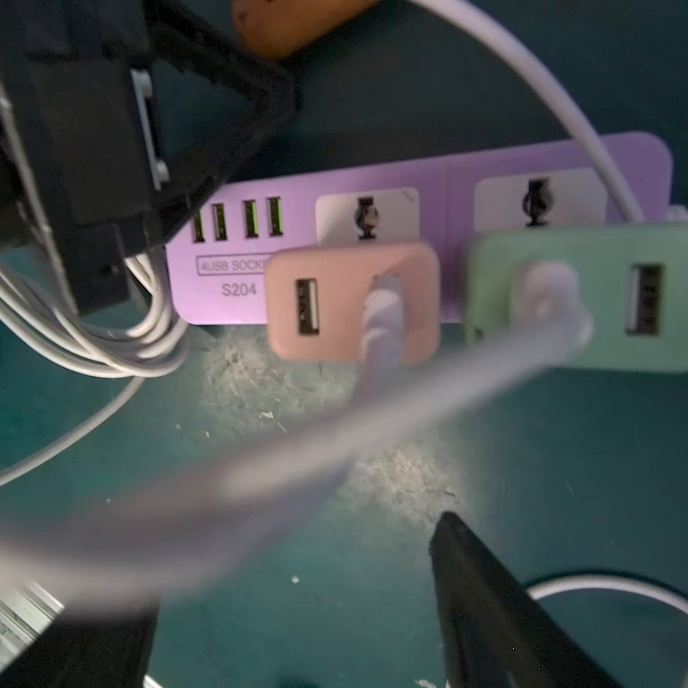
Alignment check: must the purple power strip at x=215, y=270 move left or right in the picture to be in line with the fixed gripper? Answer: right
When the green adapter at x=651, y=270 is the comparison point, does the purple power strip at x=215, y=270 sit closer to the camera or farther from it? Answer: farther
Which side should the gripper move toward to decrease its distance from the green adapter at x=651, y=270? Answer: right
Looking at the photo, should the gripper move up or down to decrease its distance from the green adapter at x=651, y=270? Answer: up
